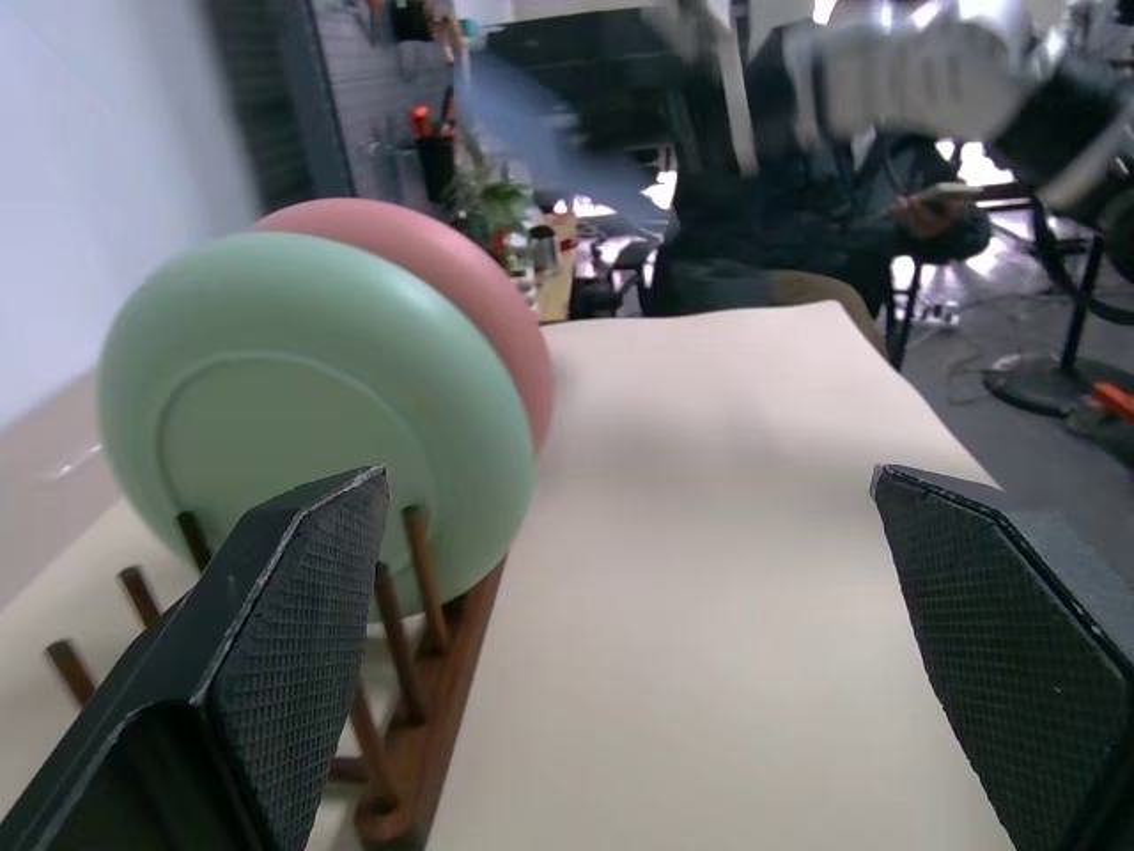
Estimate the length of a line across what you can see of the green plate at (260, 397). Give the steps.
Real size ~ 17.6 cm
Opposite edges: (102, 354), (532, 471)
Size in pixels = sqrt((532 - 102)**2 + (471 - 354)**2) = 446 px
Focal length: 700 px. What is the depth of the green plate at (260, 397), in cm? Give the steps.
Distance from the camera = focal length * real size / size in pixels = 700 * 17.6 / 446 = 27.6 cm
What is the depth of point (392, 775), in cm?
25.9
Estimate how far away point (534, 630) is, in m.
0.345
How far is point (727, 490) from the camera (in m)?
0.437
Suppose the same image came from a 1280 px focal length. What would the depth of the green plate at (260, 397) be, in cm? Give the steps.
Distance from the camera = focal length * real size / size in pixels = 1280 * 17.6 / 446 = 50.5 cm
